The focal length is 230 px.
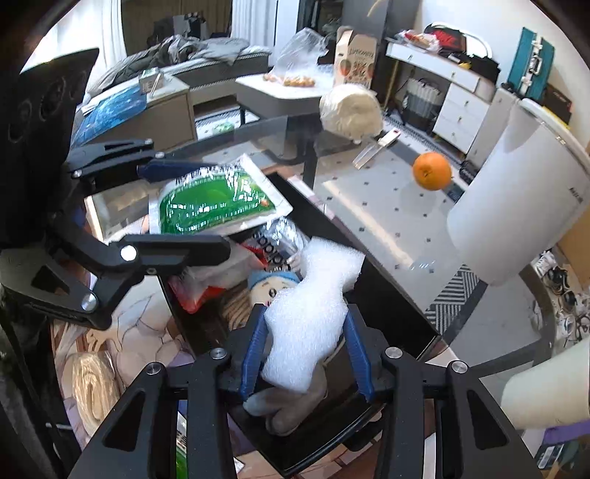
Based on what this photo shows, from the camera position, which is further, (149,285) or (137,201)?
(137,201)

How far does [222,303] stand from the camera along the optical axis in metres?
0.153

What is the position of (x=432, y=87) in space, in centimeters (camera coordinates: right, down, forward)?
(104.1, -138.7, 125.6)

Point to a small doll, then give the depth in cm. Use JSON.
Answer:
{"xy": [275, 284], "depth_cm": 14.1}

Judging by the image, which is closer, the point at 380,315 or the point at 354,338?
the point at 354,338

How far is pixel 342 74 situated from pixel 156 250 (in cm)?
115.3

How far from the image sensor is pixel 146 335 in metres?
0.158

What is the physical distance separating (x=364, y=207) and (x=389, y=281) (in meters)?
0.166

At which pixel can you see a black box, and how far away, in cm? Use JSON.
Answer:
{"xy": [391, 328], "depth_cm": 14.8}

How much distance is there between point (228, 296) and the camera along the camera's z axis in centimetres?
15.4

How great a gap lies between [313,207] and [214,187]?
0.232ft

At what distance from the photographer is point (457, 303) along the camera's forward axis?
0.212 meters

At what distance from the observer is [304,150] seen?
13.32 inches

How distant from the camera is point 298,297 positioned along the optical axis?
0.380 ft

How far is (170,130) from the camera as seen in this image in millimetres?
524

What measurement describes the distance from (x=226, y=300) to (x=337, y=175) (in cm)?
23.5

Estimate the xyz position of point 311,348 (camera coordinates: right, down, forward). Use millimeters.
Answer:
(2, 41, 96)

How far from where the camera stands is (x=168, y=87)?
1.603 feet

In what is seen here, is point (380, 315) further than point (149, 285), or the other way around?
point (149, 285)
